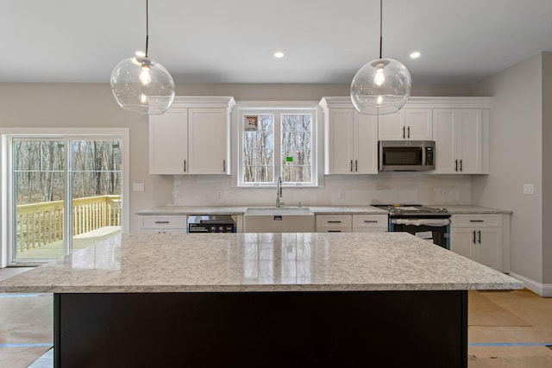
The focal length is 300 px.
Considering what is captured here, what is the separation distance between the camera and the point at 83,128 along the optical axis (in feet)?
13.8

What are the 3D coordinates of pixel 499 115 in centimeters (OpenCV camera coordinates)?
(285, -88, 381)

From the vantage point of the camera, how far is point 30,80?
4109 mm

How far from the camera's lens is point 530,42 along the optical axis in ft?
9.98

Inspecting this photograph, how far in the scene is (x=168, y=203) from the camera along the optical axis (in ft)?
14.0

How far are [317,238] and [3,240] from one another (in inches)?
184

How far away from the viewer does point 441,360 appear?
1.34 m

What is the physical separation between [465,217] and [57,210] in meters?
5.54

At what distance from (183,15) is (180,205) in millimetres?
2531

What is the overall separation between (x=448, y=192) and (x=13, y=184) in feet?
20.6

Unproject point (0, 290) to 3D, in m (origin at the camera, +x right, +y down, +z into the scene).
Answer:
(-1.09, 0.42, 1.18)

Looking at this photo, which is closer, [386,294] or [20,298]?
[386,294]

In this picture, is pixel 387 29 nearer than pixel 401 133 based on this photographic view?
Yes

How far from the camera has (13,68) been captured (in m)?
3.67

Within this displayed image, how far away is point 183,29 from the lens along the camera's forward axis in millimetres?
2756

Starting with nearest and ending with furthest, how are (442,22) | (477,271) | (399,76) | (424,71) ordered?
(477,271), (399,76), (442,22), (424,71)

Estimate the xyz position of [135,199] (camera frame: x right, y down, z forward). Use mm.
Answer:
(-1994, 221, 4258)

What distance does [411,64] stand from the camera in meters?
3.61

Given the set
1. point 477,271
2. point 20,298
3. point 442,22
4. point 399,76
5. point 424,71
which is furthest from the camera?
point 424,71

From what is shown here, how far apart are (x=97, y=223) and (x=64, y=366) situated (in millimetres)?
3464

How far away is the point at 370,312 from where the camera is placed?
134 centimetres

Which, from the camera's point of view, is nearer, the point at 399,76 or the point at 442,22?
the point at 399,76

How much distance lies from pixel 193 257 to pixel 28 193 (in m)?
4.23
